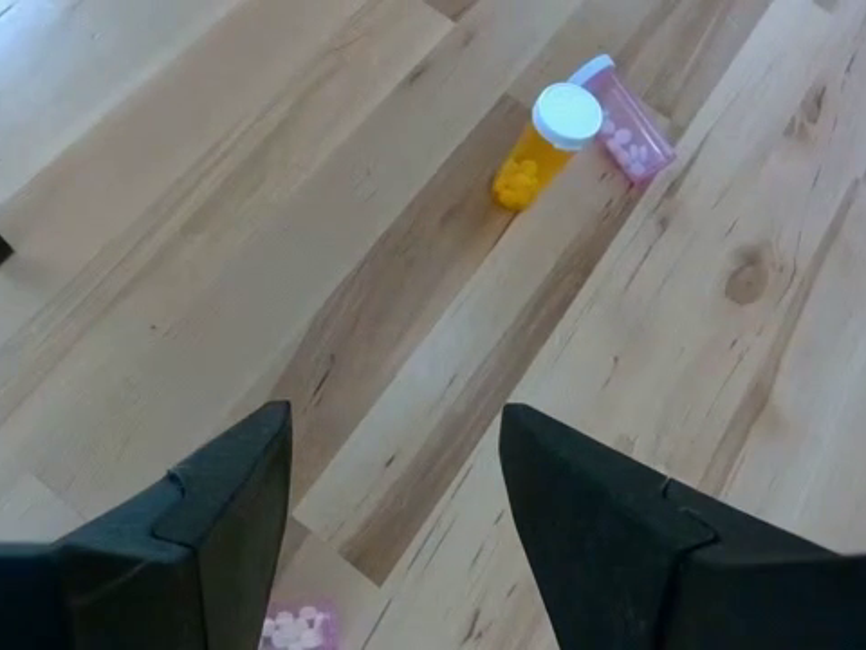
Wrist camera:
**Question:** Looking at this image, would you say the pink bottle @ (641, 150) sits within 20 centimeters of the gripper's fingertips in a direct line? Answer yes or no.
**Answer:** no

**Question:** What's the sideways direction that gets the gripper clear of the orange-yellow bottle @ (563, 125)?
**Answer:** left

